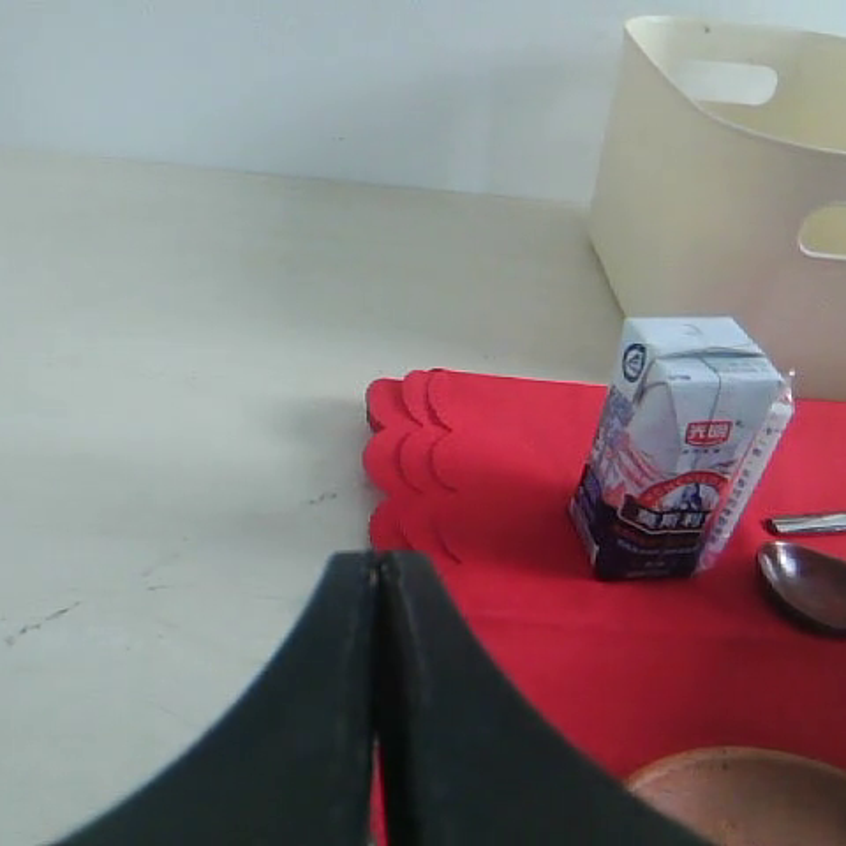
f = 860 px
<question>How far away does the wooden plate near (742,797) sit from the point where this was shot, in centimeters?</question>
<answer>Its depth is about 27.6 cm.</answer>
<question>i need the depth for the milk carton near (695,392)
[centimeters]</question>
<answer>About 29.2 cm from the camera.</answer>
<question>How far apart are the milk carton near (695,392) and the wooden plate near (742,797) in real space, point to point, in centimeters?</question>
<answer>12.9 cm or so.</answer>
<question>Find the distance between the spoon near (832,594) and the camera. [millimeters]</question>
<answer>Its depth is about 349 mm.</answer>
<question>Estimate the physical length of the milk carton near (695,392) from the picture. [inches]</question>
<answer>I'd guess 4.2 in.</answer>
